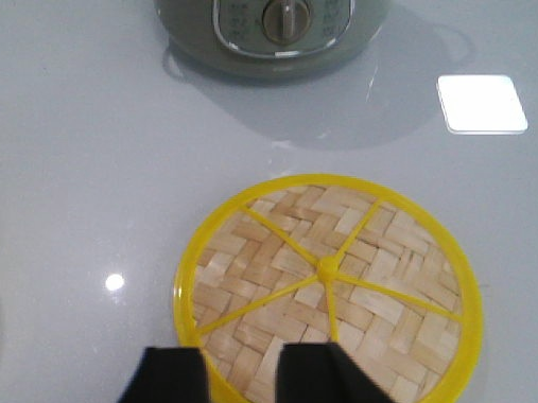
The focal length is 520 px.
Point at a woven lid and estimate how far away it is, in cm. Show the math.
Location: (307, 259)
Edge pixels: (177, 323), (475, 284)
Size in the image = √((475 - 177)² + (323 - 284)²) = 301 px
Physical size ≈ 21.9 cm
Depth = focal length × physical size / size in the image = 520 × 21.9 / 301 = 37.8 cm
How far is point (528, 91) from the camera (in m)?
0.526
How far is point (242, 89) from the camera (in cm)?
53.6
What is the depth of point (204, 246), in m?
0.405
